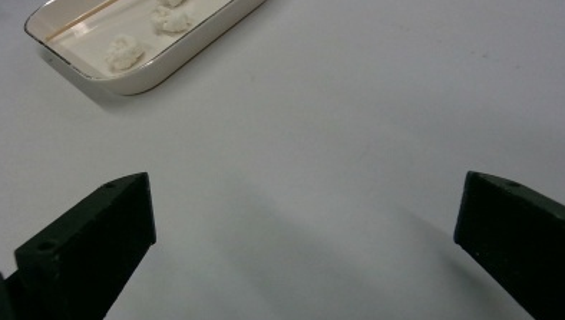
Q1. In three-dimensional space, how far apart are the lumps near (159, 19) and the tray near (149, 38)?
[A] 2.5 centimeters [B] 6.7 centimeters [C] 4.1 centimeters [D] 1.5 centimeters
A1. D

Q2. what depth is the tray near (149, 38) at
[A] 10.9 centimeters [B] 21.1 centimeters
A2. B

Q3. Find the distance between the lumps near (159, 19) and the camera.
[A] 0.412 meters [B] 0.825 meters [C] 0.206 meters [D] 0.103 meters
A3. C

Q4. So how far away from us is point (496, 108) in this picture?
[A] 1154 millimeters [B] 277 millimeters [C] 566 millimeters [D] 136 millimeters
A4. D

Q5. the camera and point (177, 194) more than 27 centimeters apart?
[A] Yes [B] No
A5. B

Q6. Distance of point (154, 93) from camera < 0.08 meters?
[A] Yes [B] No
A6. B

